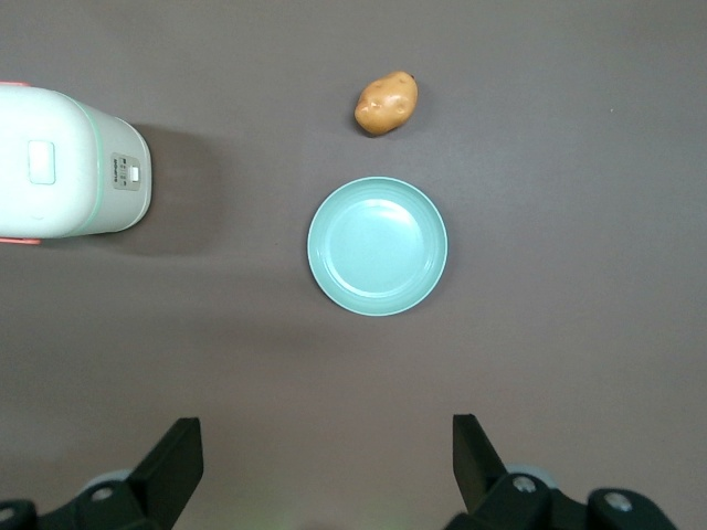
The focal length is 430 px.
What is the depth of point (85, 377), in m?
0.658
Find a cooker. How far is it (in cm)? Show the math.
Pixel: (62, 161)
Opposite edges: (76, 101), (76, 235)
Apparent span = 235 − 101 = 134 px
Real span ≈ 14.8 cm
Distance from the camera = focal length × real span ÷ apparent span = 430 × 14.8 ÷ 134 = 47.5 cm
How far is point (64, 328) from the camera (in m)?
0.649
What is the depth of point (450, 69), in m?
0.598
